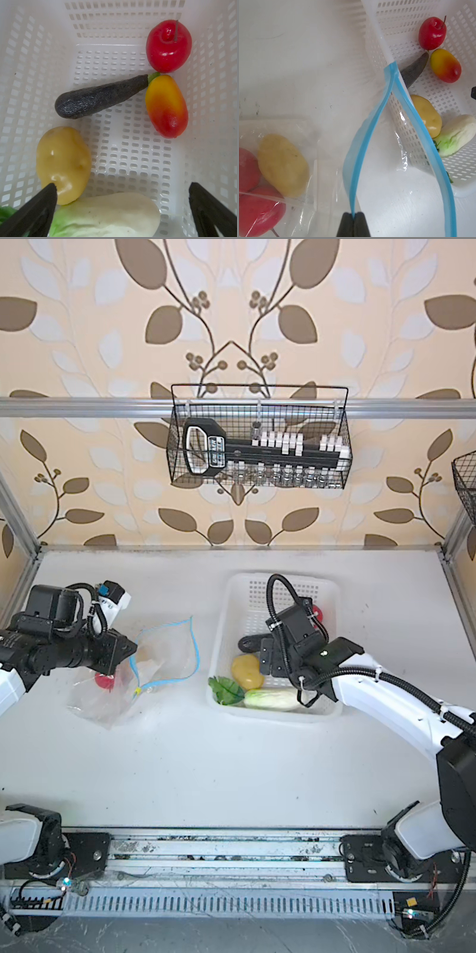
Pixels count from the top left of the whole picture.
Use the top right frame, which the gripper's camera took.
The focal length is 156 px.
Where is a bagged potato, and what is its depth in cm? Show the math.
Pixel: (283, 165)
Edges: (258, 143), (306, 187)
Size in the image = sqrt((306 - 258)^2 + (187 - 143)^2) = 65 px
Actual size: about 9.3 cm
Distance = focal length * actual size / size in the image = 156 * 9.3 / 65 = 22.3 cm
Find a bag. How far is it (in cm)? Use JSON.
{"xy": [300, 223], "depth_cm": 24.7}
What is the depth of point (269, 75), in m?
0.287
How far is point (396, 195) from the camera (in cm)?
29.4
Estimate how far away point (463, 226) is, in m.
0.314
